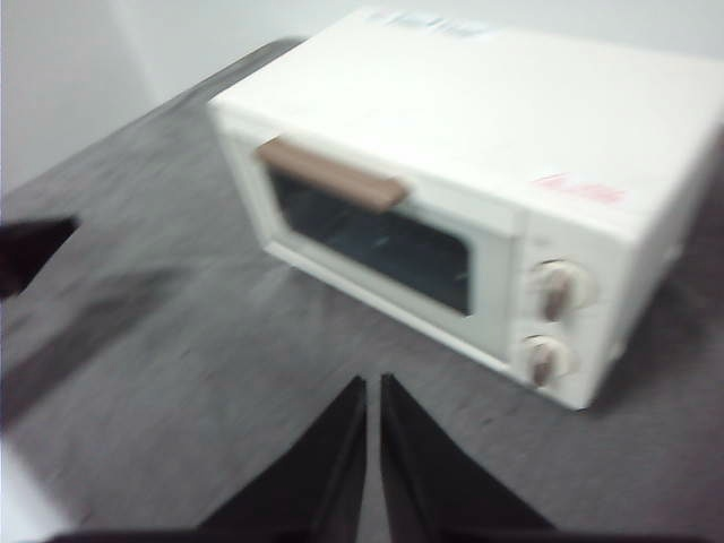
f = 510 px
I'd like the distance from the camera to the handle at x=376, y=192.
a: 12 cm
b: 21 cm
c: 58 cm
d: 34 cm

d: 34 cm

